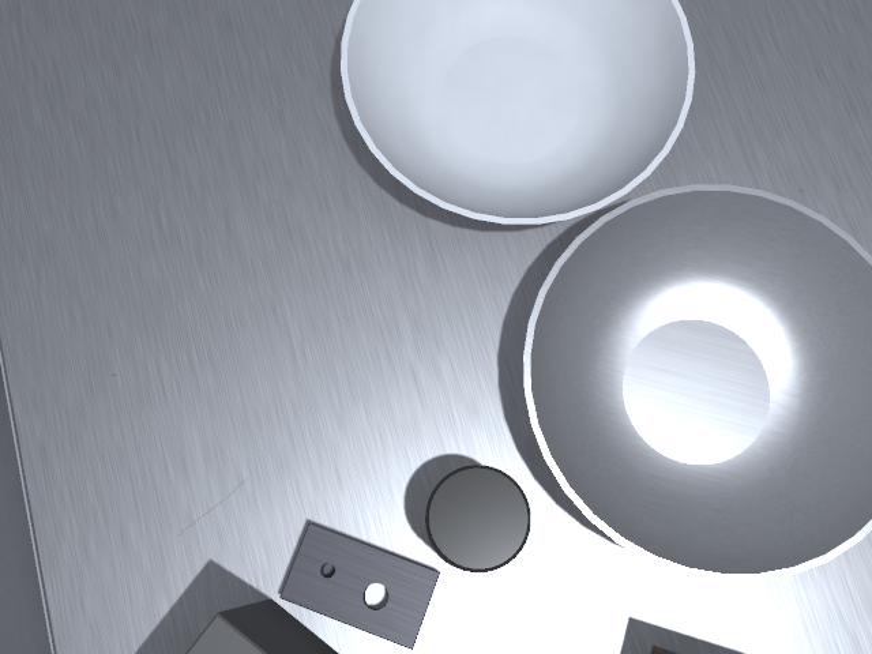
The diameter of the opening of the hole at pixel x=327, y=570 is 6 mm.
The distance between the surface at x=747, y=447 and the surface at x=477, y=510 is 141 mm.
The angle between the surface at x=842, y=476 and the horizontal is 50°.
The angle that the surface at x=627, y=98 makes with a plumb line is 48°.
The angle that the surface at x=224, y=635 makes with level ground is 0°.
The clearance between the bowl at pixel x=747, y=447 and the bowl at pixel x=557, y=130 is 5 mm.
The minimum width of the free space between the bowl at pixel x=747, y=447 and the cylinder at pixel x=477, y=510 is 15 mm.
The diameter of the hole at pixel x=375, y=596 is 11 mm.
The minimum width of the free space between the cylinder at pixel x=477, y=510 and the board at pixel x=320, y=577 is 5 mm.
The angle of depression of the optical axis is 76°.
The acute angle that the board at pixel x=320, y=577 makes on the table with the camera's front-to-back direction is 72°.
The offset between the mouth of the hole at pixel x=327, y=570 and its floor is 11 mm.
